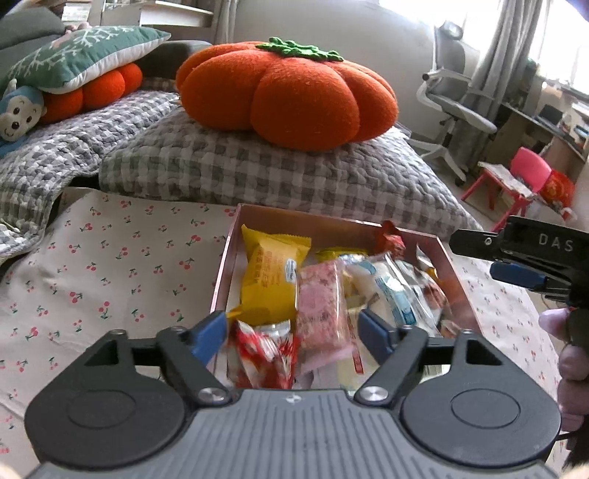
**Question:** Camera distance of the spot at x=251, y=269? Report lengths in millimetres. Tell me briefly.
**Answer:** About 231 mm from the camera.

**Question:** Depth comparison between the spot at x=486, y=186 and the spot at x=226, y=308: which is farther? Answer in a sentence.
**Answer:** The spot at x=486, y=186 is further.

**Question:** How much further from the camera does the spot at x=221, y=53 appear to be than the spot at x=164, y=253? Report lengths in millimetres. Answer in a sentence.
**Answer:** The spot at x=221, y=53 is farther by 53 mm.

**Question:** Please compute the straight-line distance between the spot at x=150, y=82 and the spot at x=486, y=186. Report lengths in millimetres. Answer in a sentence.
**Answer:** My estimate is 2094 mm.

**Question:** Are the camera and the spot at x=169, y=304 less than 200 mm apart? Yes or no?
**Answer:** no

